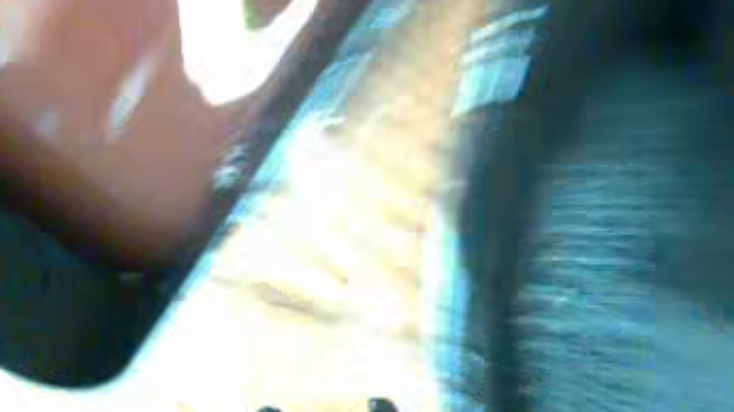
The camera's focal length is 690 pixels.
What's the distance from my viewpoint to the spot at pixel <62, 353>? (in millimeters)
144
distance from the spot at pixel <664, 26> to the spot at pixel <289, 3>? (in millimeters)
56
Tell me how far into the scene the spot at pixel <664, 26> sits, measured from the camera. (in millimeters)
102
